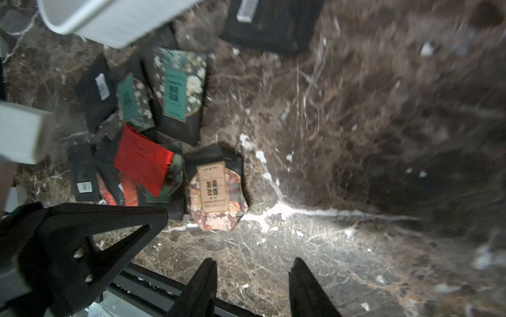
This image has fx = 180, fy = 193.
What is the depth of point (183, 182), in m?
0.21
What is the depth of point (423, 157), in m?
0.13
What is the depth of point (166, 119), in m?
0.22
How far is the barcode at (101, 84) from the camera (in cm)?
26.6
